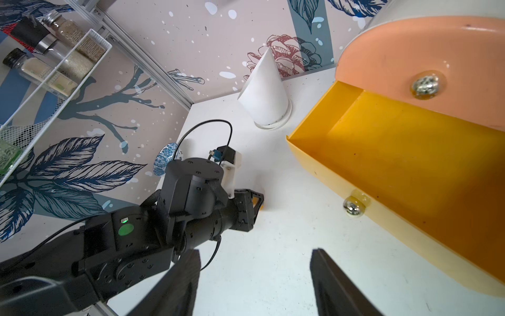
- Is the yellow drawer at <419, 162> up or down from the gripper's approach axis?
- Move down.
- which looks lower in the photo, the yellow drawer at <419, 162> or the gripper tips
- The gripper tips are lower in the photo.
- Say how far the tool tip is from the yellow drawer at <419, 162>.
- I'd put it at 25.4 cm.
